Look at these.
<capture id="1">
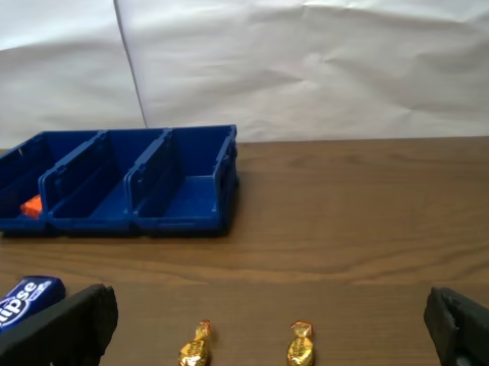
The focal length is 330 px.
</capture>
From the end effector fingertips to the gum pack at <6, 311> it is 11.6 in.
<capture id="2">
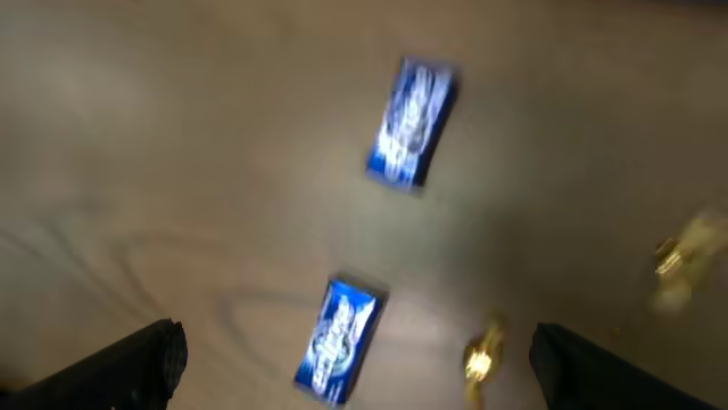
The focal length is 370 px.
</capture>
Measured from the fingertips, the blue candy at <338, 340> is 6.1 in away.
